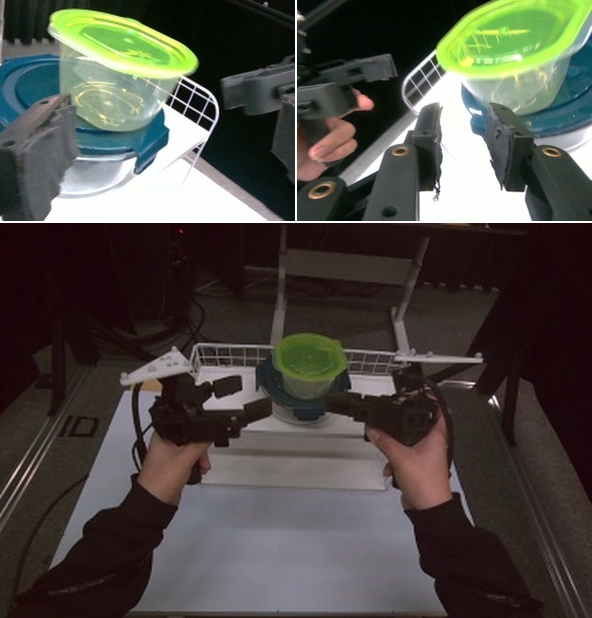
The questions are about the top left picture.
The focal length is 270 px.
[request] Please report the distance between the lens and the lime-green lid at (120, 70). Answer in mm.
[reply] The camera is 149 millimetres from the lime-green lid at (120, 70).
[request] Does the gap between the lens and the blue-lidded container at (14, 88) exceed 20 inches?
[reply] No
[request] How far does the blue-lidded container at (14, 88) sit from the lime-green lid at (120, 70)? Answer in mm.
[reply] Roughly 106 millimetres.
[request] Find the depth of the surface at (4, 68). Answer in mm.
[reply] It's about 223 millimetres away.
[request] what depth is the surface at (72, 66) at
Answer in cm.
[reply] That's 17 centimetres.
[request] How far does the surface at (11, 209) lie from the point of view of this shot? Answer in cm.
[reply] The depth is 7 centimetres.
